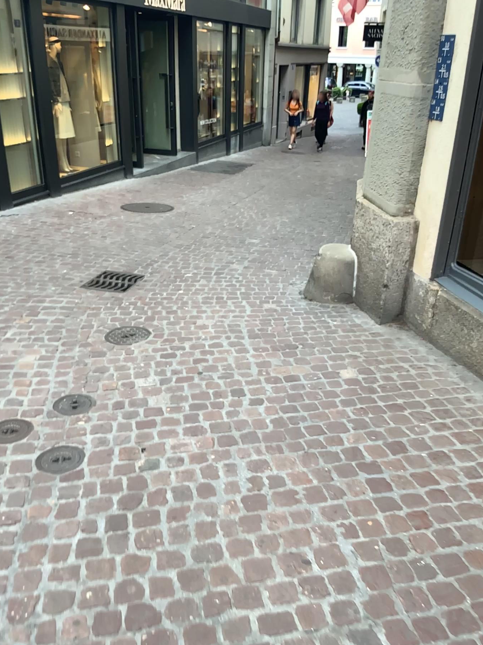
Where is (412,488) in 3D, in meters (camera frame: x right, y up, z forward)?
(0.67, -0.65, 2.28)

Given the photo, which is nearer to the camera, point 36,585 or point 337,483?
point 36,585

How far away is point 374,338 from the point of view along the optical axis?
12.1 feet

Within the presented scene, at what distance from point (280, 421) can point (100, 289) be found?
2345mm

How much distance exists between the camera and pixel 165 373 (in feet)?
10.6

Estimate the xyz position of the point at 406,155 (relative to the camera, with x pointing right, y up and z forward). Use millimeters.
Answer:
(1025, 1036, 3572)

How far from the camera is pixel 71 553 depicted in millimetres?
1961

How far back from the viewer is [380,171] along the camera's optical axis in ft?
12.7

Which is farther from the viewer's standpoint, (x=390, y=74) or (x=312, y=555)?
(x=390, y=74)

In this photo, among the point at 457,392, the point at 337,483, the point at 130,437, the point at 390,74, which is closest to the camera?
the point at 337,483

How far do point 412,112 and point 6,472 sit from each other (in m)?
2.94

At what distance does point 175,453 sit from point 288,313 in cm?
181

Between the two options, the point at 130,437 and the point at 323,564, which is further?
the point at 130,437

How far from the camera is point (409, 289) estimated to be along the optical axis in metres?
3.79

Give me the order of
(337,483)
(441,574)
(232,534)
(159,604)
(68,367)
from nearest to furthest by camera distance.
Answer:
(159,604), (441,574), (232,534), (337,483), (68,367)

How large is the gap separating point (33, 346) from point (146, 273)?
1.60 metres

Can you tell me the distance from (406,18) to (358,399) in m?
2.23

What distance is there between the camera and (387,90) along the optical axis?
362 centimetres

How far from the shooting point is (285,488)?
2.28 metres

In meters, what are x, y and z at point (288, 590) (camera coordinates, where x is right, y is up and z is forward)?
(0.15, -0.84, 1.81)

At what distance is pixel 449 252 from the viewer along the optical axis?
3458mm

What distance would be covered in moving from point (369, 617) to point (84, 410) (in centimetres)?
167

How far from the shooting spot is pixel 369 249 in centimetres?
402
